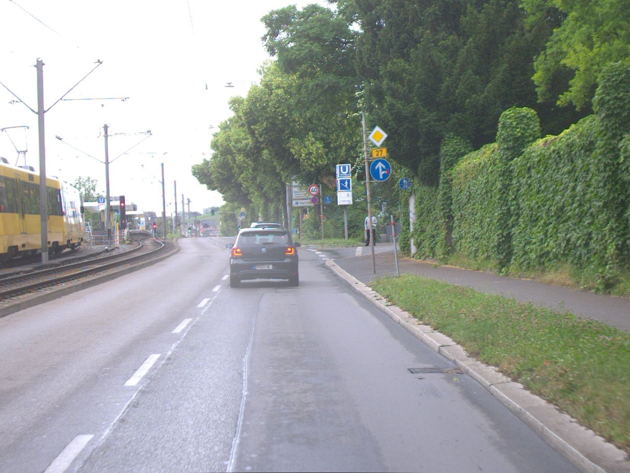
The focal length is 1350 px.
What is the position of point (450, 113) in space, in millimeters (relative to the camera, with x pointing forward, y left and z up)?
(39334, -3946, 3564)

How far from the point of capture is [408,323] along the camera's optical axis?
66.2ft

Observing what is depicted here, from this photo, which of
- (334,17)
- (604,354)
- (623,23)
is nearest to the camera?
(604,354)

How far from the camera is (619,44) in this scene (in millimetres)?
35768

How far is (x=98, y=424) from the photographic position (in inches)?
417

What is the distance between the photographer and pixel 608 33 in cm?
3179

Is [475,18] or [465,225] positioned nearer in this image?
[465,225]

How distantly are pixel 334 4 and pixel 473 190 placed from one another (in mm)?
18297

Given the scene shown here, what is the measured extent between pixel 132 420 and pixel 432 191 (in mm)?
32805

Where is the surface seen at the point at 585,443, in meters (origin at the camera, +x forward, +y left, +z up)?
(8.97, -1.79, -1.36)

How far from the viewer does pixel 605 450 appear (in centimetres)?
862

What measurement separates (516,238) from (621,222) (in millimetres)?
8010

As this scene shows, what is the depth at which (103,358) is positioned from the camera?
15.8 m

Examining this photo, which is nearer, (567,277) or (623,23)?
(567,277)

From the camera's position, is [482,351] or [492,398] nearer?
[492,398]

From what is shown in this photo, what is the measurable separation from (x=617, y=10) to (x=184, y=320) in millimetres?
14481

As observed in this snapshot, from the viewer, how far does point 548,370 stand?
38.3 feet

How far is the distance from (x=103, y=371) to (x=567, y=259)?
12999 millimetres

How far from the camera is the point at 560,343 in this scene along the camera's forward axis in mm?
13604

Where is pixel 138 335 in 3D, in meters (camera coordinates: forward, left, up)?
(19.14, 2.51, -1.39)

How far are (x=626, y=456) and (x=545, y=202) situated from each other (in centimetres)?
1889

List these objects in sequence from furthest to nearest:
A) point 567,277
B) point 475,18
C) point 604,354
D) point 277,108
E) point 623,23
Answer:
1. point 277,108
2. point 475,18
3. point 623,23
4. point 567,277
5. point 604,354

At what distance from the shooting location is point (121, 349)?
16951 mm
